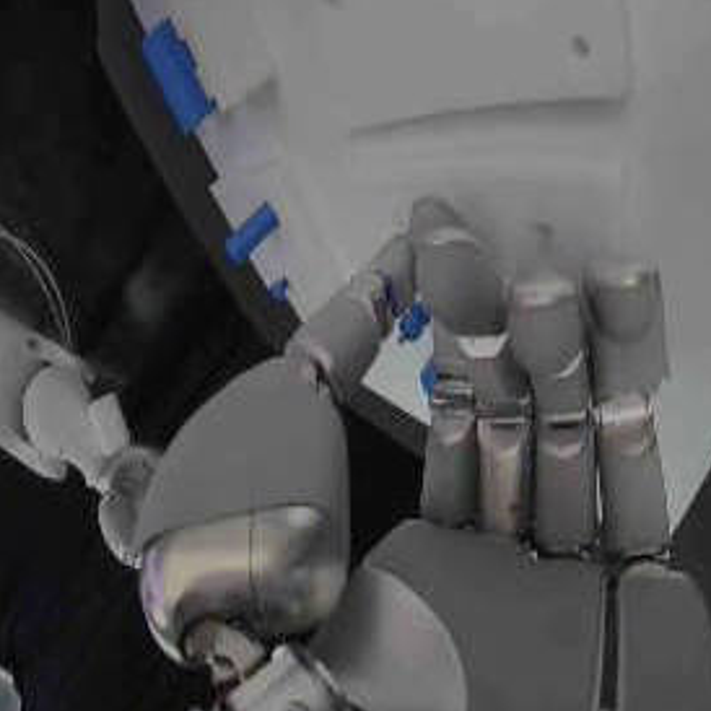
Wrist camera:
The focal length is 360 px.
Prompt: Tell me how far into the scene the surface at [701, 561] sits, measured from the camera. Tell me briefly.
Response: It's 14.5 cm away.

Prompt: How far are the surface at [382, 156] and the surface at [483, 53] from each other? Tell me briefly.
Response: approx 6.7 cm

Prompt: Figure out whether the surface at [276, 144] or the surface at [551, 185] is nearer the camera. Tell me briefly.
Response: The surface at [551, 185], I think.

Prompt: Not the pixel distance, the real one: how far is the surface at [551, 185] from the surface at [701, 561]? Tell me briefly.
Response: It's about 24.1 cm.

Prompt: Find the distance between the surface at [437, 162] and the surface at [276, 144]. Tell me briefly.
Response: That's roughly 12.0 cm.

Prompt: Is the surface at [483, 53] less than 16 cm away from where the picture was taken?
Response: yep

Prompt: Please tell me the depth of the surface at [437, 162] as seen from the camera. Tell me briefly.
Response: 11.2 cm, roughly.

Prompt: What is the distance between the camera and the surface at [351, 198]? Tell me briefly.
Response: Its depth is about 17.1 cm.

